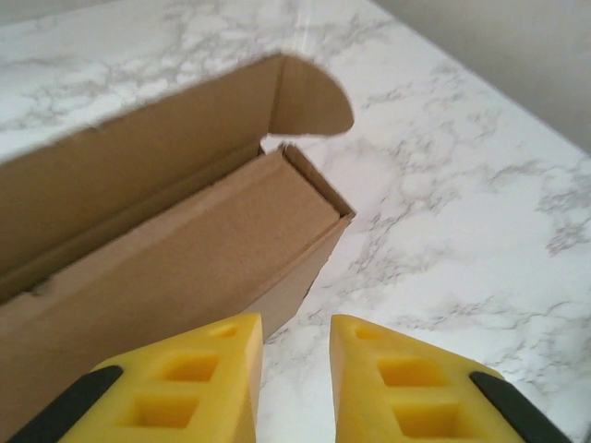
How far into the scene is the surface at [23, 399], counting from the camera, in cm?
11.1
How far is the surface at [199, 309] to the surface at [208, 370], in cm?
6.7
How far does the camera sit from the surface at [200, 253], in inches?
5.6
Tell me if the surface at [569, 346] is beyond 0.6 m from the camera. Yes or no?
no
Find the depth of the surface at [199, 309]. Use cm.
13.3
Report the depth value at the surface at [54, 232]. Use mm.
123
